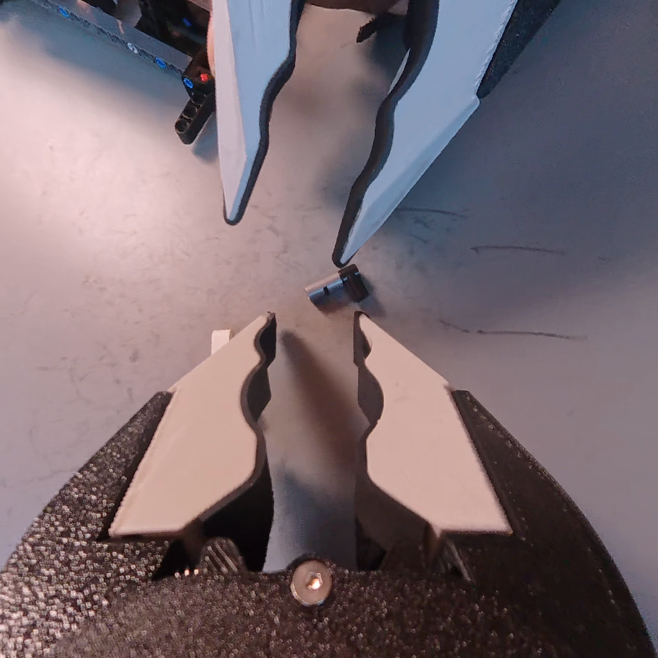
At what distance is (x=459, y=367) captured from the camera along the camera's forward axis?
148 millimetres

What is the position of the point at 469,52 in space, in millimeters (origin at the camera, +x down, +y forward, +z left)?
(-75, 106, -39)

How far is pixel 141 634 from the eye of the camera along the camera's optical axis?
43 millimetres

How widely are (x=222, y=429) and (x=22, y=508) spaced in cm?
14.0

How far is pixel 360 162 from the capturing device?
0.175m

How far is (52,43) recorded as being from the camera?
0.206 metres

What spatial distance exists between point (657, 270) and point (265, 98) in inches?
6.46

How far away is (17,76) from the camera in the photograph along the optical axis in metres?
0.203

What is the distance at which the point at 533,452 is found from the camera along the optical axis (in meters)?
0.138

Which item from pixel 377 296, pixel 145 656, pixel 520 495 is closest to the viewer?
pixel 145 656

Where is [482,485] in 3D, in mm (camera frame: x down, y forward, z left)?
(32, 69, -31)

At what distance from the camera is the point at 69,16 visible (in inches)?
7.52

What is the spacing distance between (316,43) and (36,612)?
0.772ft

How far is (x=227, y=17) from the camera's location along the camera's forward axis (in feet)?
0.328

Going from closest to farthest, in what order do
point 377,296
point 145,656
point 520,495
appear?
1. point 145,656
2. point 520,495
3. point 377,296

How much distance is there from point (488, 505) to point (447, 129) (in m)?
0.105

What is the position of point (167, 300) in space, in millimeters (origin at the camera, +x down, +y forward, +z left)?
(-12, 166, 75)

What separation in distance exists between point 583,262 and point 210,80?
7.22 inches

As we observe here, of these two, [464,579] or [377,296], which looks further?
[377,296]

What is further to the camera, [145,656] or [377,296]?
[377,296]

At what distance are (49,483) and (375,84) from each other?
0.779 feet

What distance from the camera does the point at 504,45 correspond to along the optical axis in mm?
106
